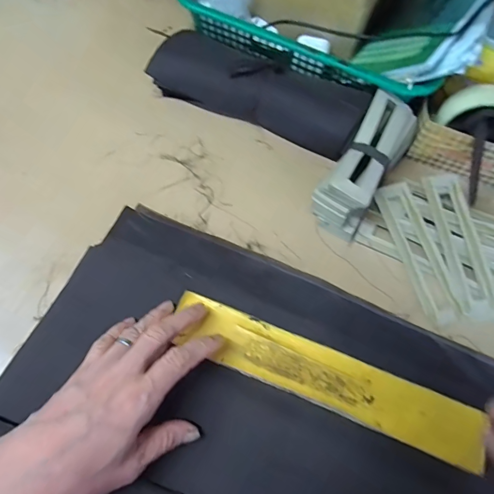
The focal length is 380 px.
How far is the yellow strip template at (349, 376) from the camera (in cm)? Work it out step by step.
Edges: (177, 309), (481, 437)
Actual size ~ 27.5 cm
Size in the image = sqrt((481 - 177)**2 + (437 - 309)**2) = 330 px
Depth = focal length * actual size / size in the image = 380 * 27.5 / 330 = 31.7 cm
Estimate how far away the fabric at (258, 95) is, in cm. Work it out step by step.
Edges: (155, 50), (357, 130)
Actual size ~ 26.7 cm
Size in the image = sqrt((357 - 155)**2 + (130 - 50)**2) = 217 px
Depth = focal length * actual size / size in the image = 380 * 26.7 / 217 = 46.8 cm
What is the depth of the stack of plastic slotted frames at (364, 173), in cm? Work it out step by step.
Edges: (402, 101), (324, 227)
Actual size ~ 16.5 cm
Size in the image = sqrt((402 - 324)**2 + (227 - 101)**2) = 148 px
Depth = focal length * actual size / size in the image = 380 * 16.5 / 148 = 42.4 cm
